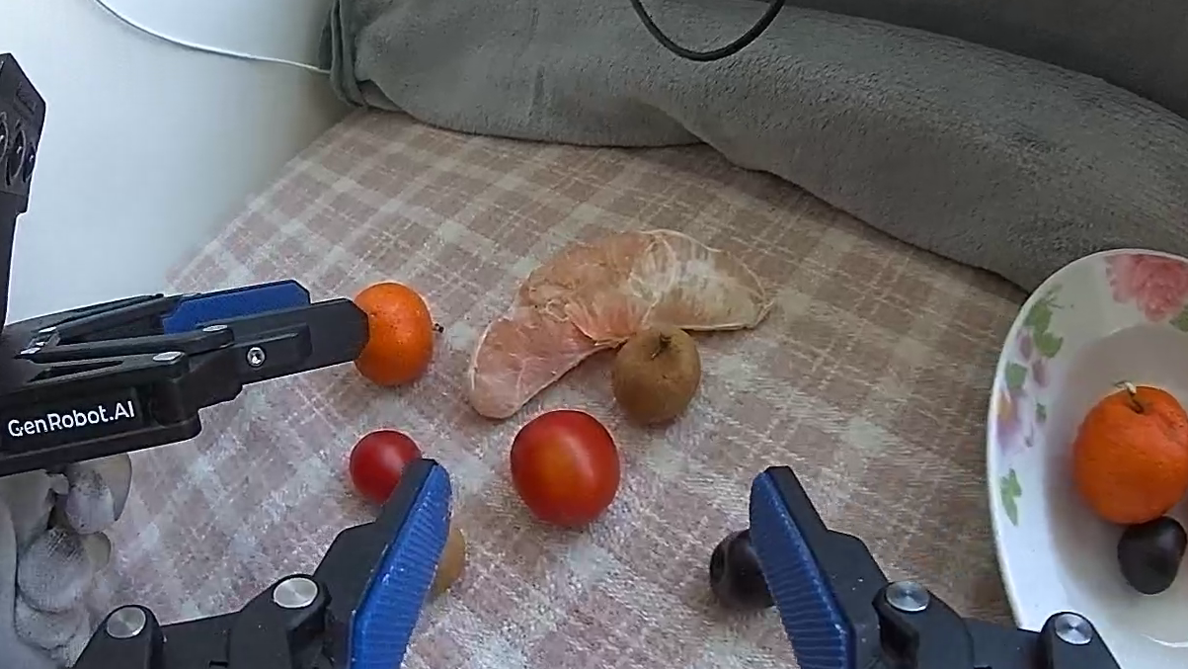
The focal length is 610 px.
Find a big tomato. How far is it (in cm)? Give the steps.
Position in the image: (563, 467)
Opposite edges: (561, 409), (569, 528)
Size in pixels = sqrt((569 - 561)**2 + (528 - 409)**2) = 119 px
Real size ~ 3.4 cm
Distance from the camera = focal length * real size / size in pixels = 610 * 3.4 / 119 = 17.4 cm
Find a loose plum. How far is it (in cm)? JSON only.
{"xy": [735, 569], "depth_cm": 13.9}
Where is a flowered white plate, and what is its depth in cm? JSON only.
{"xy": [1074, 309], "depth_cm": 15.2}
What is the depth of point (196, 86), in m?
0.299
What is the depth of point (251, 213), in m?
0.323
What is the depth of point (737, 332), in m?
0.208
